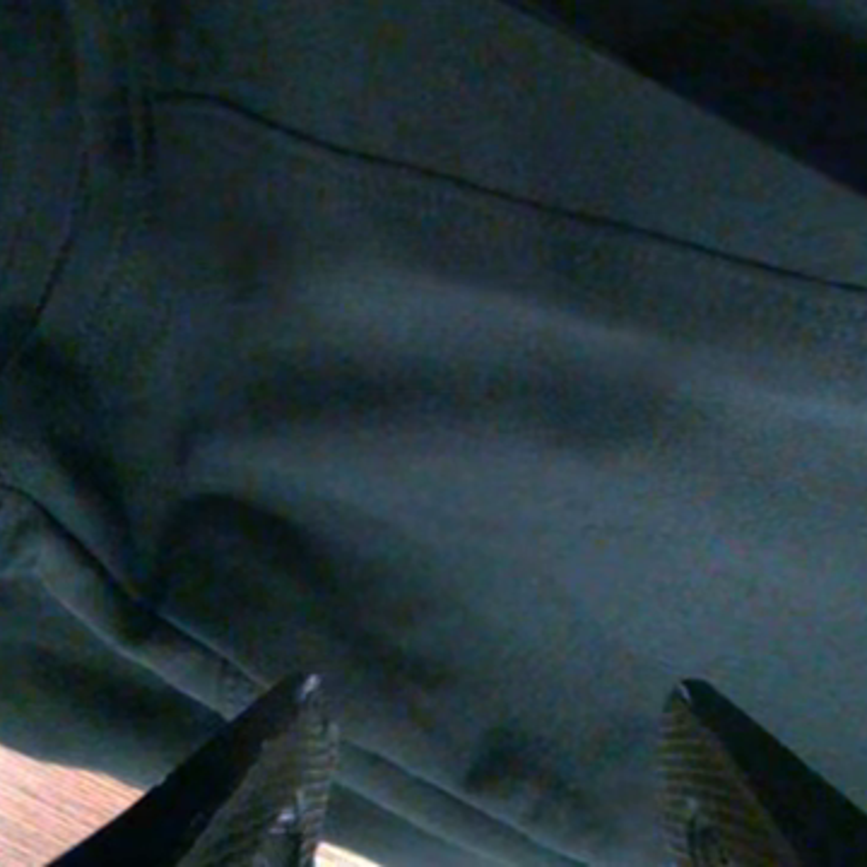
Looking through the camera, the pants at (x=569, y=410) is about six inches away.
Relative to the end effector, the pants at (x=569, y=410) falls on the right.
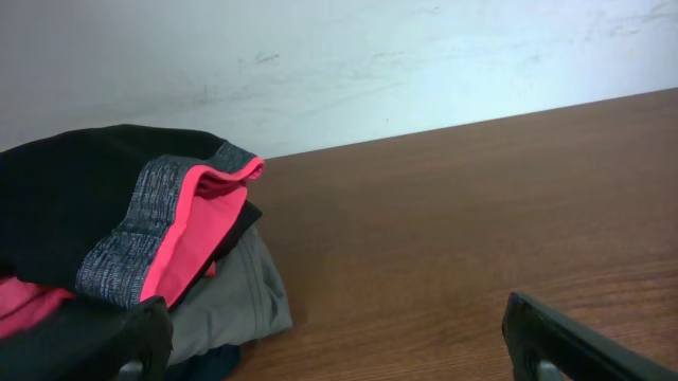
Looking through the camera, the pants at (x=73, y=196) is about nine inches away.
Relative to the end effector, the pants at (x=73, y=196) falls on the left.
